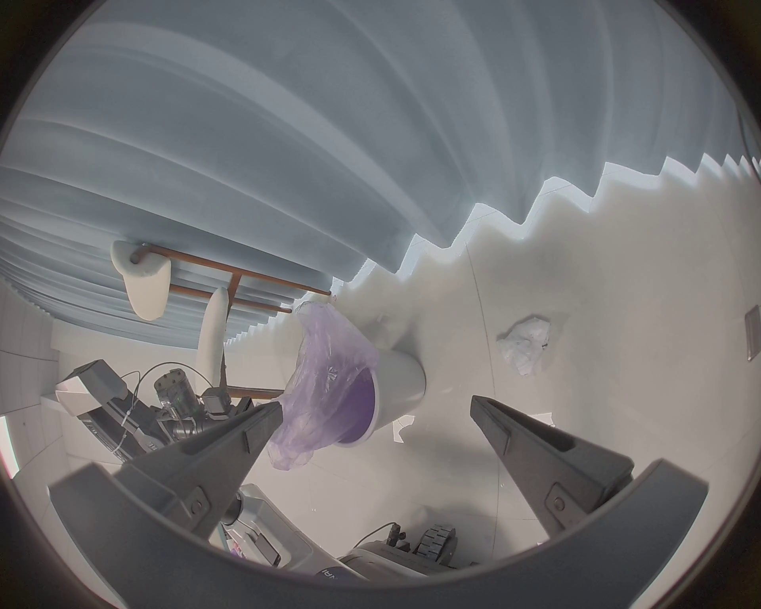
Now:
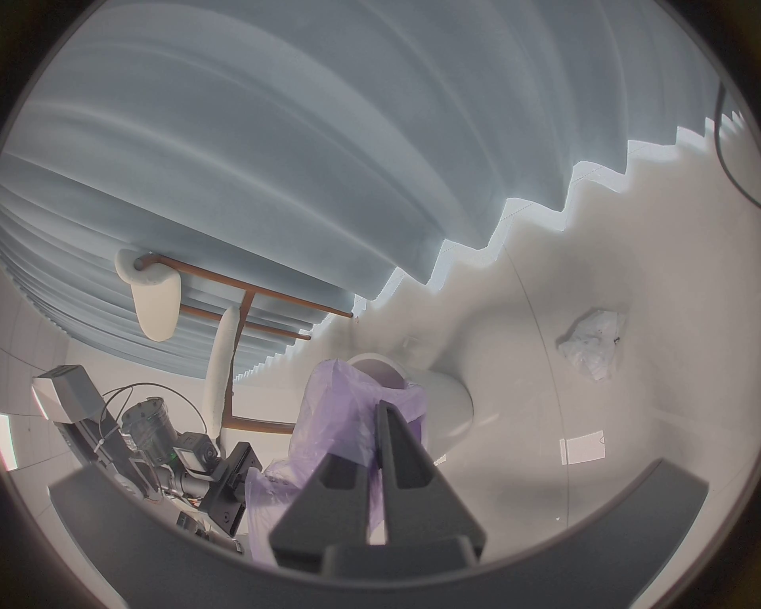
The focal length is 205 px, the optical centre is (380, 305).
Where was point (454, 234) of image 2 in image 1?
[422, 232]
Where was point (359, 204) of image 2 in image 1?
[336, 208]
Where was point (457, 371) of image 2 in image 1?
[415, 351]
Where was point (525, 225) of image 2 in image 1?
[488, 229]
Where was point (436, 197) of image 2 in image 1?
[404, 208]
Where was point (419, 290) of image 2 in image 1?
[389, 277]
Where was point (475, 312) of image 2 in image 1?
[434, 303]
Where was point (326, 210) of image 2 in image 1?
[306, 216]
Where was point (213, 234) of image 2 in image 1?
[203, 229]
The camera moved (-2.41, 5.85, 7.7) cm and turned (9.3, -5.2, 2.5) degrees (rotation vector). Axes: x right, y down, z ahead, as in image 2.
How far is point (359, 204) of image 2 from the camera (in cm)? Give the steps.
In image 1: (336, 208)
Lens distortion: small
Corrected for the turn = (336, 208) rotated by (-9.3, 5.2, -2.5) degrees = (354, 249)
Disparity in y = 249 - 204 = 45 px
Pixels from centre = 249 - 305 = -56 px
Depth = (focal length * move down - pixels from centre * move ahead) / disparity = (205 * 5.85 - (-56) * 7.7) / 45 = (1199.25 - (-431.2)) / 45 = 1630.45 / 45 = 36.2 cm
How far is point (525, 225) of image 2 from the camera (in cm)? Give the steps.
In image 1: (488, 229)
Lens distortion: too large to triangulate
Estimated depth ~ 41.5 cm
